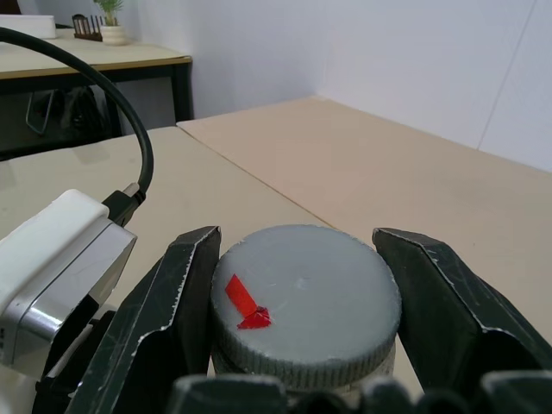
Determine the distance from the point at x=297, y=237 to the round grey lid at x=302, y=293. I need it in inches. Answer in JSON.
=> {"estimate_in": 0.8}
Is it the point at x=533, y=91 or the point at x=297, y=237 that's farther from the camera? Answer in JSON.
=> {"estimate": "point at x=533, y=91"}
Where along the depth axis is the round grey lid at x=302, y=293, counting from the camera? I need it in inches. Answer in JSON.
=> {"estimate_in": 3.0}
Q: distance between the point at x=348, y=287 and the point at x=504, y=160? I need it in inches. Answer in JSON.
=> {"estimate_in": 24.5}
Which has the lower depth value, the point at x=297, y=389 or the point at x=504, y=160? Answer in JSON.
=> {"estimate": "point at x=297, y=389"}
